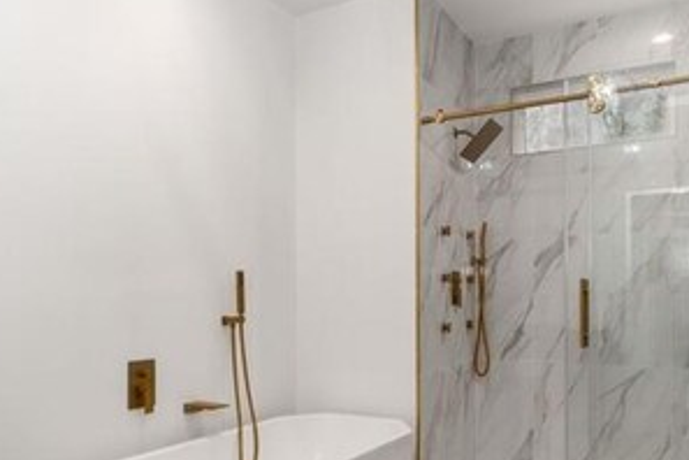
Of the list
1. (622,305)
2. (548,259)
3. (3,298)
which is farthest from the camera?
(548,259)

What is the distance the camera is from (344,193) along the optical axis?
3172mm

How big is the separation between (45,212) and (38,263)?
0.55ft

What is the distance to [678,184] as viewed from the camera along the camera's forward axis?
2762 mm

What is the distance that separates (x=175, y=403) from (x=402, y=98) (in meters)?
1.73

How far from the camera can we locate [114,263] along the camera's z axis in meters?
2.22

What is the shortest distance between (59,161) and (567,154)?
219 centimetres

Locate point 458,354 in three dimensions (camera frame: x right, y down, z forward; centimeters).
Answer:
(58, 66, 332)

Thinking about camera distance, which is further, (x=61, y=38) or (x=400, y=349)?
(x=400, y=349)

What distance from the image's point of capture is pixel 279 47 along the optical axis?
324 cm

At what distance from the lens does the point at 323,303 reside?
3.17 m

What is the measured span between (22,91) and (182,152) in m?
0.70

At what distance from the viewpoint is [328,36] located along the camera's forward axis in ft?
10.8

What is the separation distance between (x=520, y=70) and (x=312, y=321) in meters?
1.92

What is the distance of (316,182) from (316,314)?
2.19 feet

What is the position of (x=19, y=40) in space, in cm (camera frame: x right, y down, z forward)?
(-101, -58, 197)

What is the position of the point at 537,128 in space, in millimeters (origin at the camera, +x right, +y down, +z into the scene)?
(922, -476, 3224)

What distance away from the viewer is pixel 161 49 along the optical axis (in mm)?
2495

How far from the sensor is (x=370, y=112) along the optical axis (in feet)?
10.4

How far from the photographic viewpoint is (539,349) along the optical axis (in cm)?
342

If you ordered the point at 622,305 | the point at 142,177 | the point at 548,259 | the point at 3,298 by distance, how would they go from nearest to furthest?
1. the point at 3,298
2. the point at 142,177
3. the point at 622,305
4. the point at 548,259

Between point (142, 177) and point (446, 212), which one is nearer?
point (142, 177)

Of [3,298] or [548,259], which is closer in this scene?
[3,298]
